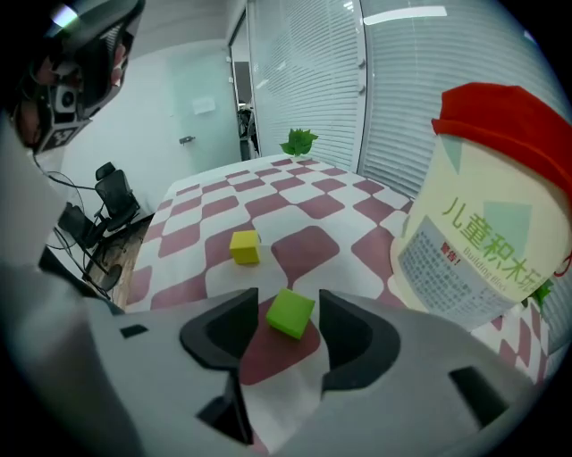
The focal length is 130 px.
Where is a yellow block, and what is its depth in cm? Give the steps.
Pixel: (246, 245)
Edges: (243, 232), (245, 265)
Apparent size = √((245 − 243)² + (265 − 232)²) = 33 px
True size ≈ 4.2 cm
Distance from the camera = focal length × true size ÷ apparent size = 130 × 4.2 ÷ 33 = 16.5 cm
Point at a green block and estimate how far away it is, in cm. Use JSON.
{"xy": [290, 311], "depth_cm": 9.7}
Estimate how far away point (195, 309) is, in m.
0.063
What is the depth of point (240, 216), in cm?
25.1
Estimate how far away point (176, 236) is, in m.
0.216
